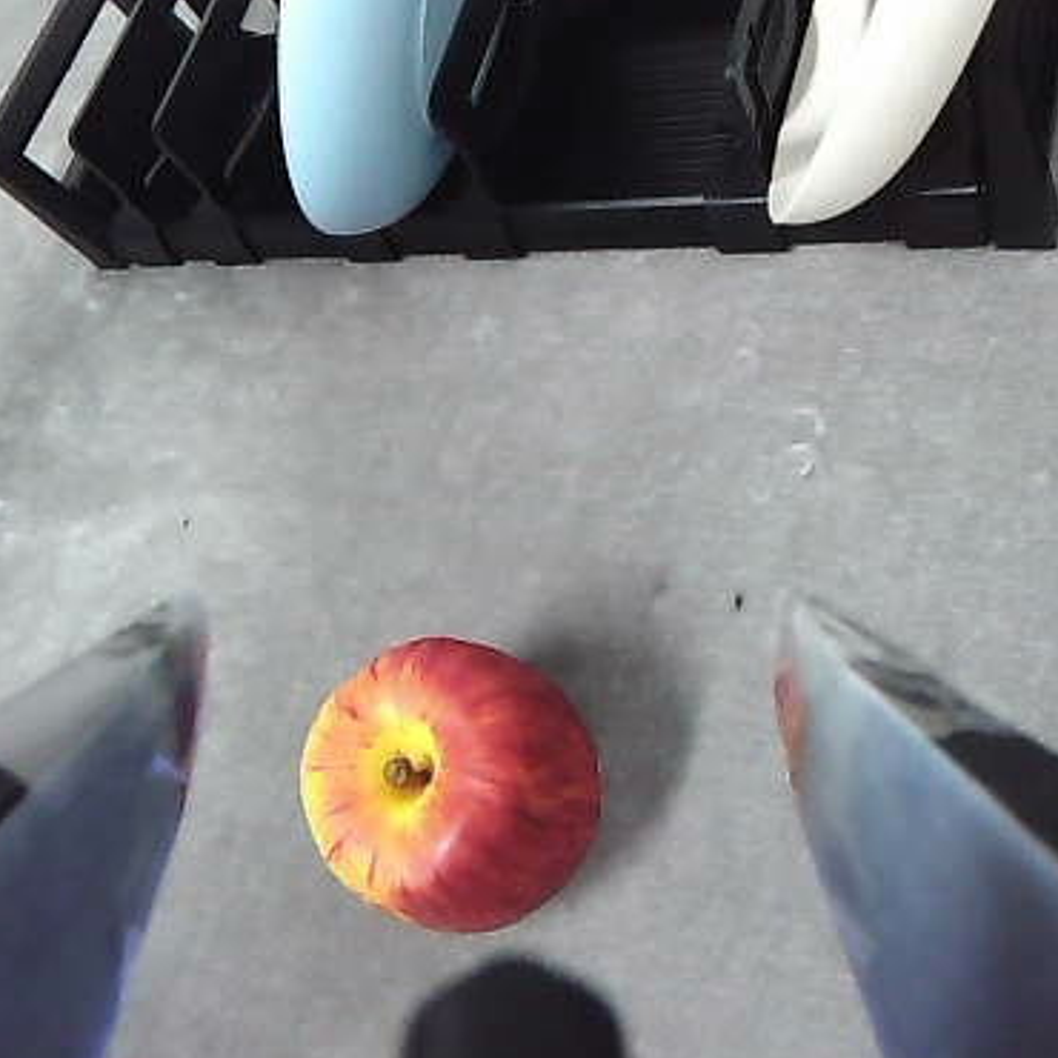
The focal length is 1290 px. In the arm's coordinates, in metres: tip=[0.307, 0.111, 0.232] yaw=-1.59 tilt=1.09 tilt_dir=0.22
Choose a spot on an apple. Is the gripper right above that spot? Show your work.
Apple: at (450, 767)
Where the gripper would land: (892, 1049)
Error right in the image ~ -0.081 m
Error up in the image ~ 0.054 m
Image right, in the arm's axes = (cos(yaw), sin(yaw)) = (cos(-1.59), sin(-1.59)) = (-0.019, -1.000)
Image up, in the arm's axes = (-sin(yaw), cos(yaw)) = (1.000, -0.019)
Move = error right * image right + error up * image up = -0.081 * (-0.019, -1.000) + 0.054 * (1.000, -0.019) = (0.056, 0.080) m
Goal = tip + move = (0.307, 0.111) + (0.056, 0.080) = (0.363, 0.191) m
Length of the move = sqrt(0.056**2 + 0.080**2) = 0.098 m
Lined up (within 0.02 m)? 0.098 >= 0.02, so no
